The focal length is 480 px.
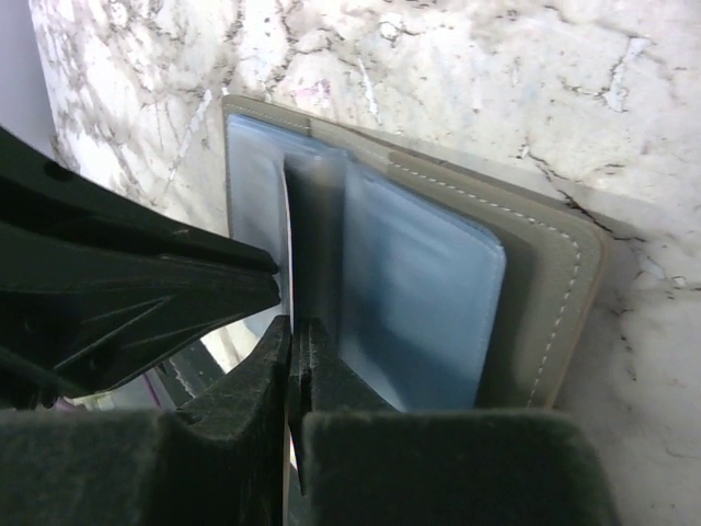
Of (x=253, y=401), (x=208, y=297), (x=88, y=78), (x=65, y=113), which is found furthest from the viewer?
(x=65, y=113)

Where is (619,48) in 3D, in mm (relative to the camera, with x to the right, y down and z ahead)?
(46, -37, 84)

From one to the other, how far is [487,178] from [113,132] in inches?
13.54

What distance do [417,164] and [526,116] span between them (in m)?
0.03

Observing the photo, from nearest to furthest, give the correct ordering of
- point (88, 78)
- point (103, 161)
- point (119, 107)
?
point (119, 107) < point (88, 78) < point (103, 161)

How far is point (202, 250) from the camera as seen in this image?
0.16 m

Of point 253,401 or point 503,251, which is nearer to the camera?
point 253,401

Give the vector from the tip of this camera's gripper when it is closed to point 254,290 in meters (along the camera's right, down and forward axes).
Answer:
(-0.017, -0.010, 0.017)

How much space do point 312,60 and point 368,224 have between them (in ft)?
0.18

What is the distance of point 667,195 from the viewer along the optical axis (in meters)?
0.09

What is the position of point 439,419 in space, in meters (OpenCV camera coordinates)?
(0.006, 0.011, 0.034)

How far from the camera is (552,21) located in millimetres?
92

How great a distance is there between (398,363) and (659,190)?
0.260 feet

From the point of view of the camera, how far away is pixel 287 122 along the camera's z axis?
16.5cm

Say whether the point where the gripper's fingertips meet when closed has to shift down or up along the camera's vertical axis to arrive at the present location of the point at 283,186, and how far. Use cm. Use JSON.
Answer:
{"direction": "up", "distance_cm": 4.6}

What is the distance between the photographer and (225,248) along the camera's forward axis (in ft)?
0.55

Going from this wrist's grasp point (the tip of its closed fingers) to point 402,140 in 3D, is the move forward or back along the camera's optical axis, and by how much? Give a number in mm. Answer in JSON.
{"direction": "back", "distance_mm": 19}

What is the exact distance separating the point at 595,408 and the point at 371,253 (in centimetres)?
6.7

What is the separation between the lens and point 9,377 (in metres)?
0.16

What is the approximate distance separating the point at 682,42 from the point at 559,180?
3.0cm

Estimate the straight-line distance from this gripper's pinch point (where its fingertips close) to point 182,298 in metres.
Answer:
0.04

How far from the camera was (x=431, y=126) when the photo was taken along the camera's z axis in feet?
0.40

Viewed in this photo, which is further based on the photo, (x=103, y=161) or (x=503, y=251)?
(x=103, y=161)

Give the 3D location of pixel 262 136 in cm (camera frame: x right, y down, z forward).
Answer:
(-3.2, -4.5, 16.9)

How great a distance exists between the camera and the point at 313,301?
16.8cm

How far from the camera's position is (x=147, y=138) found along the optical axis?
29.8 centimetres

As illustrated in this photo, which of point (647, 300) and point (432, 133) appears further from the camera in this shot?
point (432, 133)
